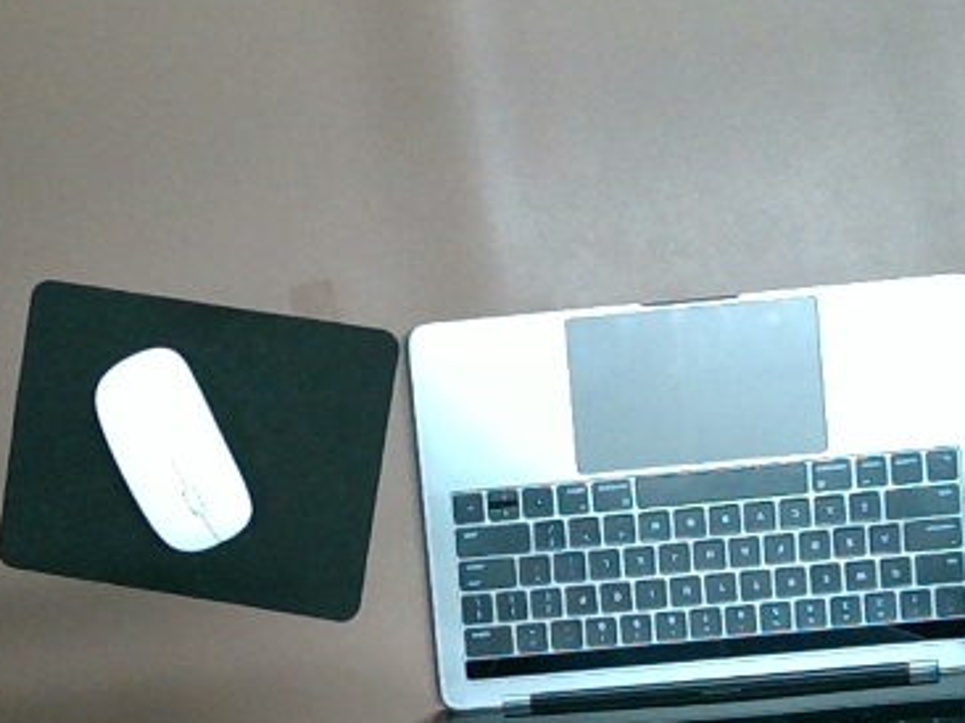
Question: i wonder if the white mouse is wider than 3 cm
1) Yes
2) No
Answer: 1)

Question: Give an estimate of the overall length of the white mouse.
1) 36 cm
2) 11 cm
3) 20 cm
Answer: 2)

Question: Give me the depth of the laptop at (726, 497).
1) 26 cm
2) 113 cm
3) 55 cm
Answer: 3)

